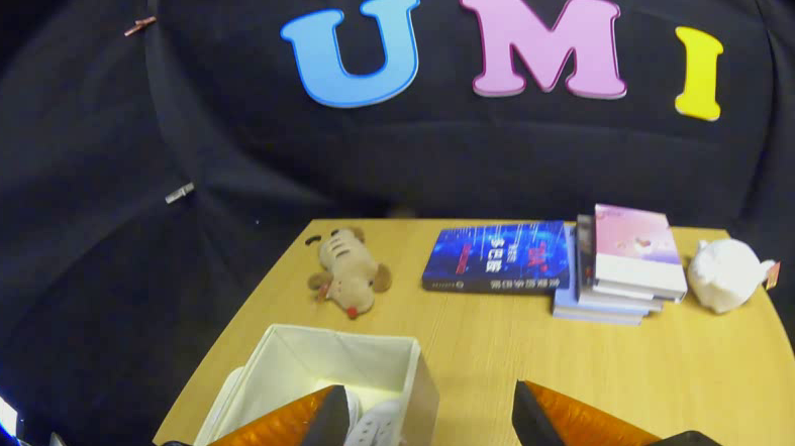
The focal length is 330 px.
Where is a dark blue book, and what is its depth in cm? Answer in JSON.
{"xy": [496, 258], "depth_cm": 62.1}
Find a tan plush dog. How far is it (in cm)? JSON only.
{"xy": [348, 273], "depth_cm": 63.4}
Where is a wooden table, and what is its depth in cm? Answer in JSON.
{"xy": [635, 389], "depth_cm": 39.7}
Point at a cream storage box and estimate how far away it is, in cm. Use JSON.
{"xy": [393, 364], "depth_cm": 38.5}
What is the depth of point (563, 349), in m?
0.49
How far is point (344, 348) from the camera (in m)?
0.38
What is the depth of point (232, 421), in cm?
27.8
